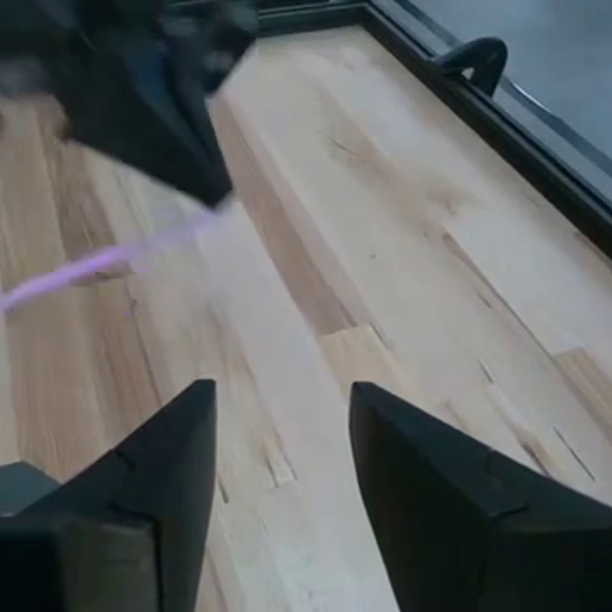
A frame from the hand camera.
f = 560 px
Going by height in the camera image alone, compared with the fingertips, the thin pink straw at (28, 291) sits higher.
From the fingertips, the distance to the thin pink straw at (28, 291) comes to 275 millimetres.
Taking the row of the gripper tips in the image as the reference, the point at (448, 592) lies below it.
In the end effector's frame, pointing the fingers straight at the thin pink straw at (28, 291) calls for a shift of 137 millimetres left and 55 millimetres down.
